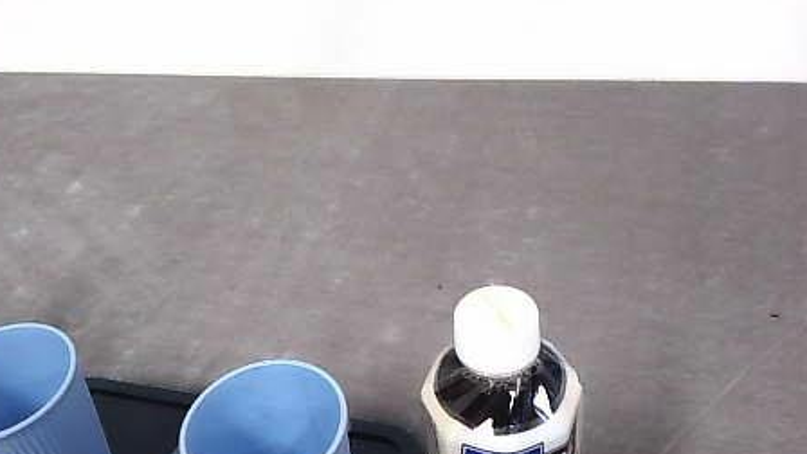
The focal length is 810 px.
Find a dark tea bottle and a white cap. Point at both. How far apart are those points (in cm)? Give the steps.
Dark tea bottle: pixel (499, 391), depth: about 29.6 cm
White cap: pixel (496, 317), depth: about 28.6 cm
Offset across the image: about 2.7 cm
Depth offset = 29.6 - 28.6 = 1.0 cm
Straight-line distance = sqrt(offset across the image^2 + depth offset^2) = sqrt(2.7^2 + 1.0^2) = 2.9 cm
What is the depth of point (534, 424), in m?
0.29
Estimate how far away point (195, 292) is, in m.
0.63
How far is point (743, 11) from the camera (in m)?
0.68
